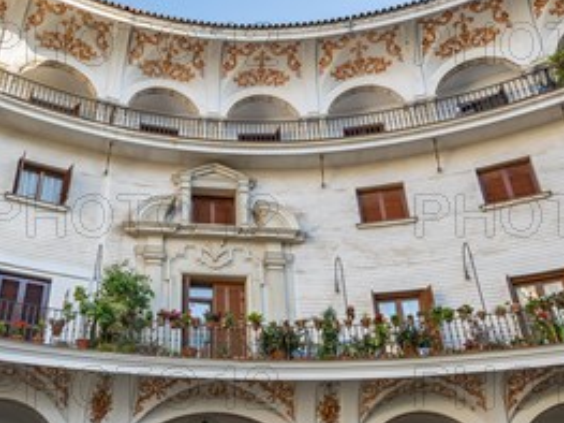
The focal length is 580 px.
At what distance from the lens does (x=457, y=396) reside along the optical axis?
37.3 ft

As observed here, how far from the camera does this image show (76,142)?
1397 centimetres

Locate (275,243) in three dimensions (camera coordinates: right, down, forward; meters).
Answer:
(-0.23, 0.82, 14.29)

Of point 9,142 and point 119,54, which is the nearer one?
point 9,142

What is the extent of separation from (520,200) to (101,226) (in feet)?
31.4

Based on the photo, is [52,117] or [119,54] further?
[119,54]

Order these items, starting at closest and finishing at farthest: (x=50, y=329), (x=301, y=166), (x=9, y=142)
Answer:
1. (x=50, y=329)
2. (x=9, y=142)
3. (x=301, y=166)

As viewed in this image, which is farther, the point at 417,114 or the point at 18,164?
the point at 417,114

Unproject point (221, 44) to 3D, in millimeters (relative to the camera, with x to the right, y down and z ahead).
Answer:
(-1840, -4734, 17201)

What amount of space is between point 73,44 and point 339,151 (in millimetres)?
7787

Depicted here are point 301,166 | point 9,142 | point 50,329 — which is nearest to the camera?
point 50,329

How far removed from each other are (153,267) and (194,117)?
4.97 meters

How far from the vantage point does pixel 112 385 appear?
10.7 m

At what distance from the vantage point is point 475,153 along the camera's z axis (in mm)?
15251

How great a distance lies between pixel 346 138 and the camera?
15.1 m

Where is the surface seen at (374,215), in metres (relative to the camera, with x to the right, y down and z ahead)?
(2.17, 0.16, 14.98)

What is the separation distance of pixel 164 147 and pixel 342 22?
6.39 m

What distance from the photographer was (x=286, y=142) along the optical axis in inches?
600

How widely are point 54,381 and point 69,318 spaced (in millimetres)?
1203

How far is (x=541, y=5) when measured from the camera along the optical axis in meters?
16.8

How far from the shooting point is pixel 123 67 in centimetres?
1637

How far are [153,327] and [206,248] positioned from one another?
3.00 m

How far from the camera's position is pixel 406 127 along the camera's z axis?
1573cm
